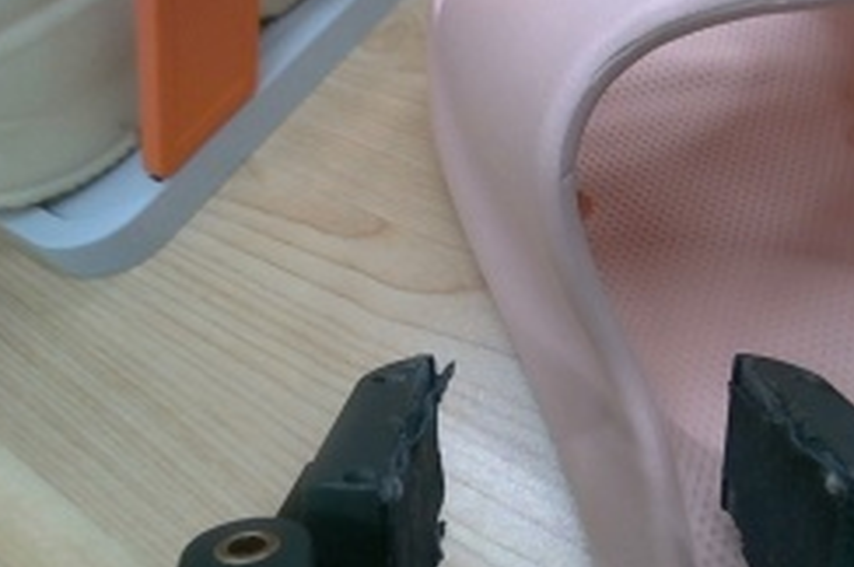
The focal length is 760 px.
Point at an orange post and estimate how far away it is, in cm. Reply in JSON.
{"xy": [201, 54], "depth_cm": 18.6}
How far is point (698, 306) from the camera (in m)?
0.17
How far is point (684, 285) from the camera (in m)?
0.17
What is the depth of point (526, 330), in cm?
16.2
